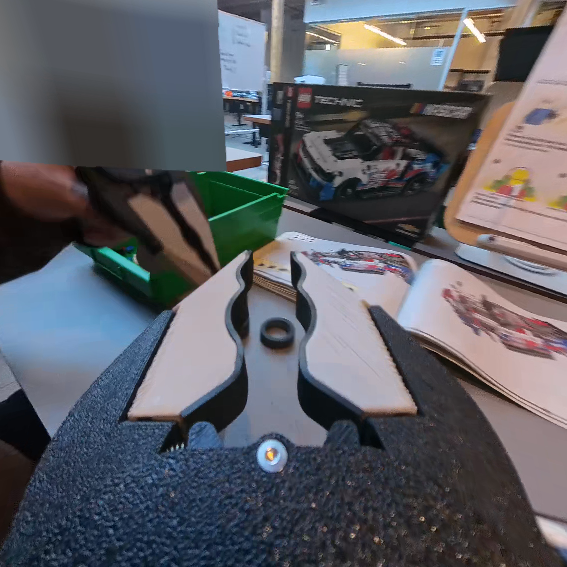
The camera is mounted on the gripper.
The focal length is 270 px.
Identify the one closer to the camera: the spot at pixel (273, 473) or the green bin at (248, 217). the spot at pixel (273, 473)
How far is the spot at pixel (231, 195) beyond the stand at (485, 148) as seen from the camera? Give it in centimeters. ~11.2 centimeters
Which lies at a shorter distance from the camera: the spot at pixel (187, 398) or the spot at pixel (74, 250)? the spot at pixel (187, 398)
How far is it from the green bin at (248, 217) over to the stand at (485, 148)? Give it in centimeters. ~40.5 centimeters
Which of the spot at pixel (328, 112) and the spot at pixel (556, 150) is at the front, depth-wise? the spot at pixel (556, 150)
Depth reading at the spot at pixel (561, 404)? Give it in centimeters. ~29.4 centimeters
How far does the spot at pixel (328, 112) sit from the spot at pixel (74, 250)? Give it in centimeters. ~58.6 centimeters
